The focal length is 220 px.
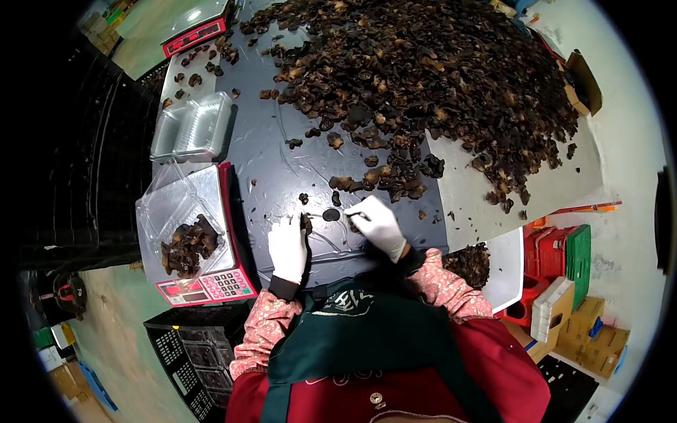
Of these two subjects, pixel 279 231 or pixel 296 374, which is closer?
pixel 296 374

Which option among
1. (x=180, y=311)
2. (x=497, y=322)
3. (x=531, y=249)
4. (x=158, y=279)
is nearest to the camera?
(x=497, y=322)

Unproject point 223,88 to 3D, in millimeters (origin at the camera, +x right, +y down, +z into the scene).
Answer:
(-357, -399, 484)

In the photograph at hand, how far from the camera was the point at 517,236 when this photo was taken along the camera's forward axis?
745 mm

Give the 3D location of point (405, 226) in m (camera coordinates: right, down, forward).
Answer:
(0.152, 0.014, 0.507)

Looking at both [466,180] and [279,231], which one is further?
[466,180]

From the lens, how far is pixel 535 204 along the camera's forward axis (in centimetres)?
51.6

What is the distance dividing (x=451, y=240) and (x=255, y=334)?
20.06 inches

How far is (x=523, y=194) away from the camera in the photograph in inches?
20.49

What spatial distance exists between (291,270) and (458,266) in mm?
835

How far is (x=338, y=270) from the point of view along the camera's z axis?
502mm

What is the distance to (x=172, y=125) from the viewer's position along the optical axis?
440 millimetres

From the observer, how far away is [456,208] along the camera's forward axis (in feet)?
1.700

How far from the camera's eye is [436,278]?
367 millimetres

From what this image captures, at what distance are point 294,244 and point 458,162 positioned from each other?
477mm

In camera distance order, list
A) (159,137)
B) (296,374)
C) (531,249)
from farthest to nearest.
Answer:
(531,249)
(159,137)
(296,374)

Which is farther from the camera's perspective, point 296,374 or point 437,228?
point 437,228

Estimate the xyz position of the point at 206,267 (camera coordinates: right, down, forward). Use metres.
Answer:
(-0.281, 0.096, 0.374)

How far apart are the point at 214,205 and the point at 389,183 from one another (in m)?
0.388

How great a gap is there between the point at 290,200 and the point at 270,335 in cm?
30.2

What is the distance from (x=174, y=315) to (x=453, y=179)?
3.493 feet

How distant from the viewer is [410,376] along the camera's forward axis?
17.5cm

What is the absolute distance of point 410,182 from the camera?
0.490 m
